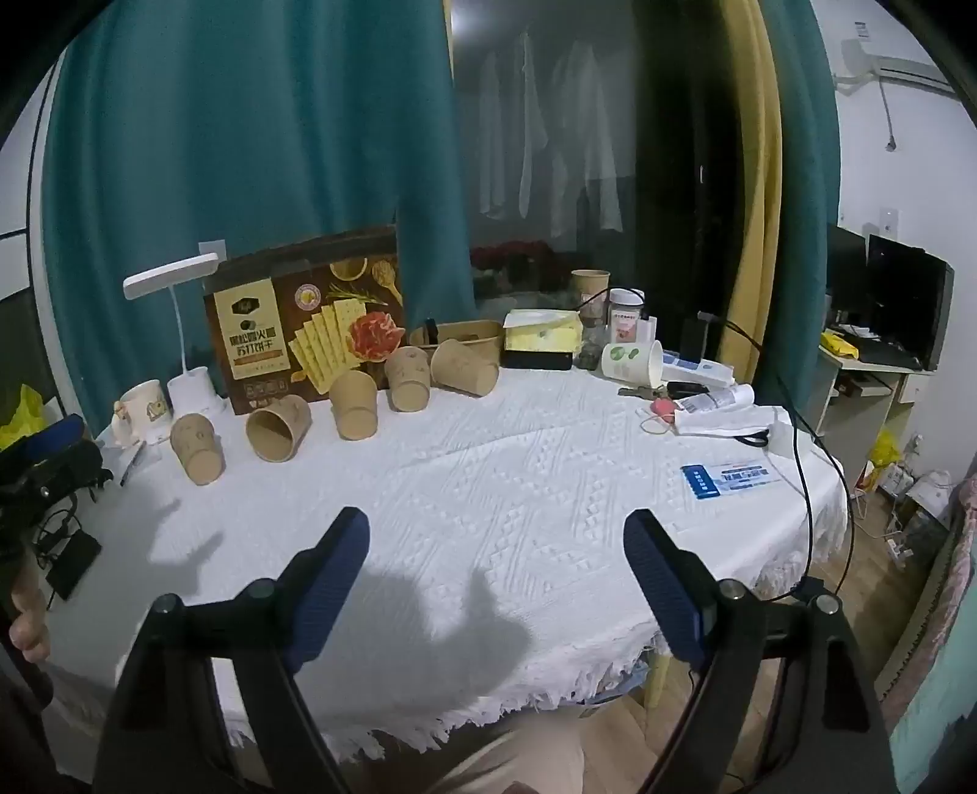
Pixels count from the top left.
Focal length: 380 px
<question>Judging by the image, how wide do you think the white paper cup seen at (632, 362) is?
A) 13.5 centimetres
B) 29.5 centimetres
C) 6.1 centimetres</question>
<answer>C) 6.1 centimetres</answer>
